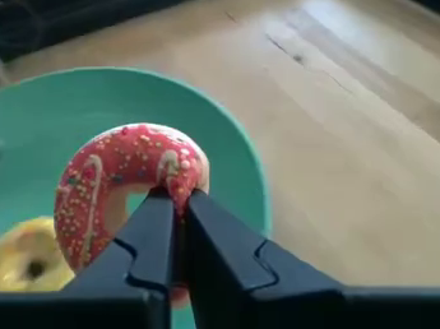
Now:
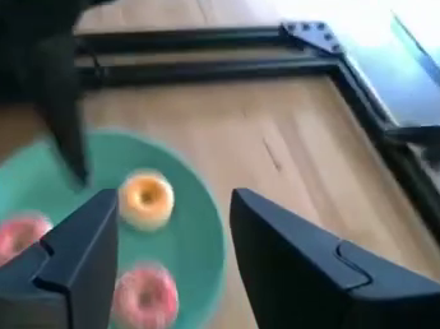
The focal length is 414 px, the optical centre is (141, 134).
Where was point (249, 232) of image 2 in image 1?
on the gripper
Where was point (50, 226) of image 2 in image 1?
out of view
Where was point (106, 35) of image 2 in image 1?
out of view
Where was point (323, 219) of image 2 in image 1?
[386, 96]
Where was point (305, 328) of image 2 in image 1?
on the gripper
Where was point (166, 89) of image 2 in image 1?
[125, 24]
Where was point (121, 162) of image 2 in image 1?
[81, 109]
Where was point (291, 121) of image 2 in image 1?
[295, 8]
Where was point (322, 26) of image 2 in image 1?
out of view
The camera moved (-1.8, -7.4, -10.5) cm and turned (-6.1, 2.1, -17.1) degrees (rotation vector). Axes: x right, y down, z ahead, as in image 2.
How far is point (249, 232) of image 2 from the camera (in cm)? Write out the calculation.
Same point in image 1: it moves with the camera, so can't triangulate
Depth ≈ 8.9 cm
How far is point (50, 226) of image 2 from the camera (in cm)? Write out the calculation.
Same point in image 1: out of view, so can't triangulate
Depth ≈ 29.9 cm
